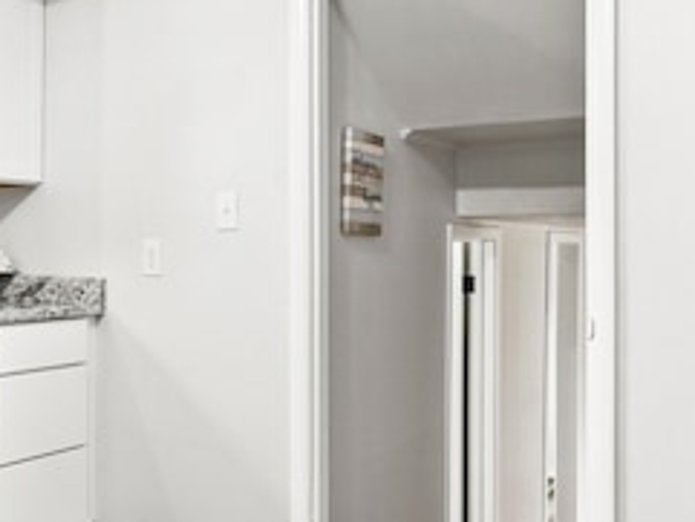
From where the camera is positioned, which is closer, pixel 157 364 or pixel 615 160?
pixel 615 160

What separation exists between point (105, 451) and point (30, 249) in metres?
0.85

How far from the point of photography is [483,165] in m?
4.06

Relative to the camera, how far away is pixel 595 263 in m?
2.49

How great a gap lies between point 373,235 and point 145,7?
3.75 feet

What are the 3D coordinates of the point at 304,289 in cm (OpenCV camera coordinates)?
(-15, 9, 290)

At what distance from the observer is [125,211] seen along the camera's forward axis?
10.5ft

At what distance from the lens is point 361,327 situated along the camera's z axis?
10.8 ft

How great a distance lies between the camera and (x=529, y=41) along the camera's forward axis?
10.4 ft

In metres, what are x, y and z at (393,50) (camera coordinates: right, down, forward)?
(0.13, -0.73, 3.32)

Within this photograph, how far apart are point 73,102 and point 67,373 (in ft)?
3.38

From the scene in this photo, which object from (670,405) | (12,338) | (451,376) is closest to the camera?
(670,405)

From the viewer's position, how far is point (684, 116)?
2.43m

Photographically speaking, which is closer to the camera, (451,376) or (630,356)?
(630,356)

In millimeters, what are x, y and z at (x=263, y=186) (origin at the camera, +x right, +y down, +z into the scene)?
(-282, -241, 2972)

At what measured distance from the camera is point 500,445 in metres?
4.18

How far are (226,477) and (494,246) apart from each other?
1.82 m

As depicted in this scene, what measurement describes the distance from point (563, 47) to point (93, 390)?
77.0 inches

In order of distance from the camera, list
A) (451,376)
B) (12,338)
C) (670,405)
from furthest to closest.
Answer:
(451,376), (12,338), (670,405)

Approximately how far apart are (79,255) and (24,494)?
2.98ft

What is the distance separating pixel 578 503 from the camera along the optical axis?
18.0 ft

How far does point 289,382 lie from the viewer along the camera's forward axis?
2909mm

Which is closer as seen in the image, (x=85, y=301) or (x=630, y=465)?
(x=630, y=465)
